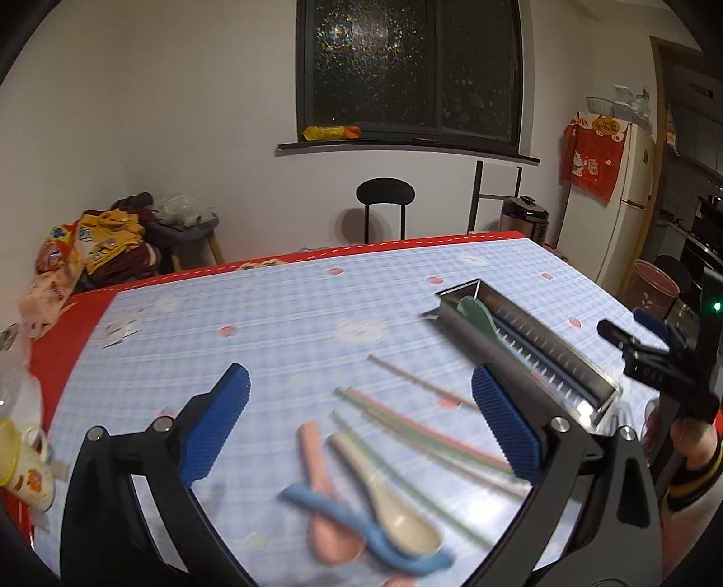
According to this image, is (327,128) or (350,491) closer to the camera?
(350,491)

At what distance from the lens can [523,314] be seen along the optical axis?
34.0 centimetres

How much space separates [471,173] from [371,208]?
63.1 cm

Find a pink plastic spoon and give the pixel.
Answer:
[336,542]

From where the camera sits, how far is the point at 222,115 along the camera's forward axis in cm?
89.7

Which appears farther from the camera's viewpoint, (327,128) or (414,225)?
(414,225)

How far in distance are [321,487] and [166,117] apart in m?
1.363

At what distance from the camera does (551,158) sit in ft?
4.700

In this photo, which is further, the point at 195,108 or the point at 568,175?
the point at 568,175

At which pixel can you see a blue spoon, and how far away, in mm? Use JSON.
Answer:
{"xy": [361, 528], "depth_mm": 151}

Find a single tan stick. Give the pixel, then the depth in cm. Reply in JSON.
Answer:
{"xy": [420, 384], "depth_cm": 29.6}

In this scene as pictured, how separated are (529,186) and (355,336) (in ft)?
5.781

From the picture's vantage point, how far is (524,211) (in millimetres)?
1180

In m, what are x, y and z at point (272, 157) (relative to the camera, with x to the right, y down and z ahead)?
(-0.386, -0.575, 1.067)

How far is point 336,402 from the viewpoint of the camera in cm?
27.9

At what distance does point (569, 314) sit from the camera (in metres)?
0.392

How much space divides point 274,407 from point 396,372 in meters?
0.143

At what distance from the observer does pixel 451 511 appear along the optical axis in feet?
0.563

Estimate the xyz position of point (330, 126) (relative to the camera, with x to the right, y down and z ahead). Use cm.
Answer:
(-14.8, -77.2, 115.0)

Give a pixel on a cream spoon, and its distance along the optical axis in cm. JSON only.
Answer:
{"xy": [389, 501], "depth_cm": 17.6}

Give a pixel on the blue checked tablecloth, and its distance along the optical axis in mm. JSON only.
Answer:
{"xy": [271, 324], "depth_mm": 385}

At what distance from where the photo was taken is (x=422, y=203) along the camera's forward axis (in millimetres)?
1387
